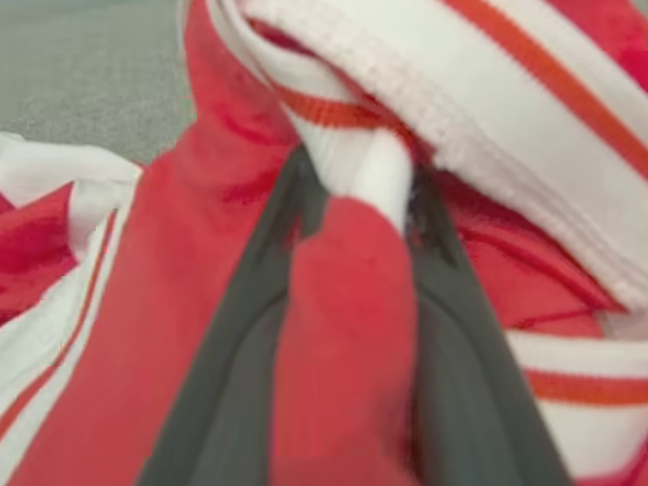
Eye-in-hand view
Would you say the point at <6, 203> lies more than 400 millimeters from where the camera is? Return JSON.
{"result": false}
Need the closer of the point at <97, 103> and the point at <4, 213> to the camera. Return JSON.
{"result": "point at <4, 213>"}
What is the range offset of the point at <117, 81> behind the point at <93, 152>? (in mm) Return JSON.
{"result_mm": 49}
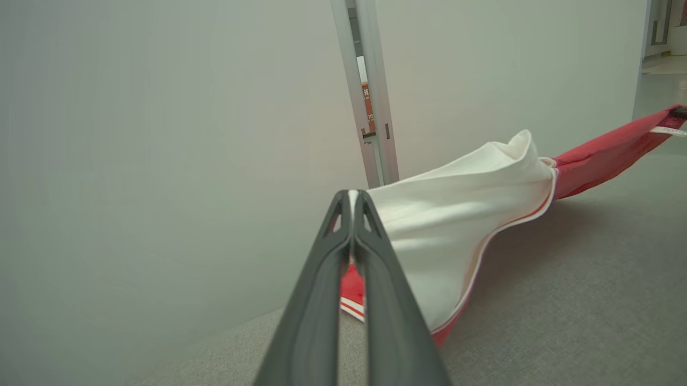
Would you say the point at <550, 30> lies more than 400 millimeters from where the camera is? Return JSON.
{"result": true}
